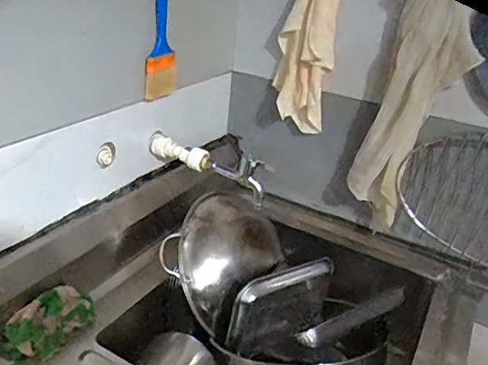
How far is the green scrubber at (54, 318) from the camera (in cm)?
70.2
